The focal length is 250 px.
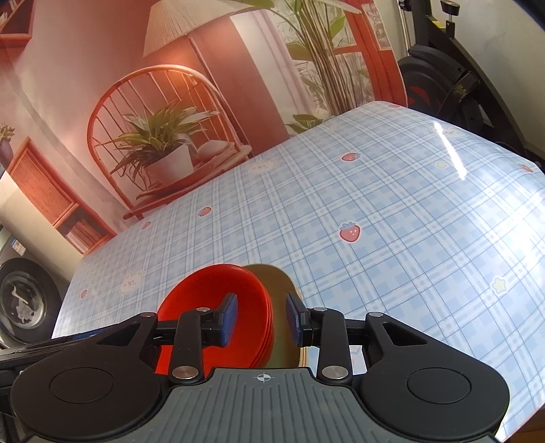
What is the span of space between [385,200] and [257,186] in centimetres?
22.8

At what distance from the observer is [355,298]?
0.232 metres

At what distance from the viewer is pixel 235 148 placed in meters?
0.697

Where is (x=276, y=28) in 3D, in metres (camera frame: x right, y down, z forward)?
(0.040, -0.522, 0.479)

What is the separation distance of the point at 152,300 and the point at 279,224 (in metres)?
0.229

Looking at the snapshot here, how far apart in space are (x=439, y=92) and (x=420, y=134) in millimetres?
428

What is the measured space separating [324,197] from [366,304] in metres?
0.174

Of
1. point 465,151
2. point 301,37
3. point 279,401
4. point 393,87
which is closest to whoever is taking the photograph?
point 279,401

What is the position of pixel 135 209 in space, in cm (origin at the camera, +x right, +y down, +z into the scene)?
(-41.4, -9.4, 77.1)

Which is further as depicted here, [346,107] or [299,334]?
[346,107]

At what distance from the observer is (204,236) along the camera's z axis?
418 millimetres

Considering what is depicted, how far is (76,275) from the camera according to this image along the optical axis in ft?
1.947

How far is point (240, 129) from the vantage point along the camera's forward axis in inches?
26.12

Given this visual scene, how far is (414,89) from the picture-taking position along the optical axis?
651 millimetres

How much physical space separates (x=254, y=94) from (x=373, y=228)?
51.0 cm

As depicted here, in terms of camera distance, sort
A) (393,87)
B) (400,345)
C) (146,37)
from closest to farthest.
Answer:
1. (400,345)
2. (146,37)
3. (393,87)

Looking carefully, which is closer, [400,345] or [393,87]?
[400,345]

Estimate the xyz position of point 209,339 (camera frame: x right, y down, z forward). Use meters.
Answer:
(-0.019, 0.038, 0.090)

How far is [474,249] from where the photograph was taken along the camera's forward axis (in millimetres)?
194

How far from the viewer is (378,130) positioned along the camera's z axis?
40.4 centimetres

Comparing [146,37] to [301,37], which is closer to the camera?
[146,37]

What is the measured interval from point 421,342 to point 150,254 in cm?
47.9

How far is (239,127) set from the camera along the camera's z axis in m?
0.659
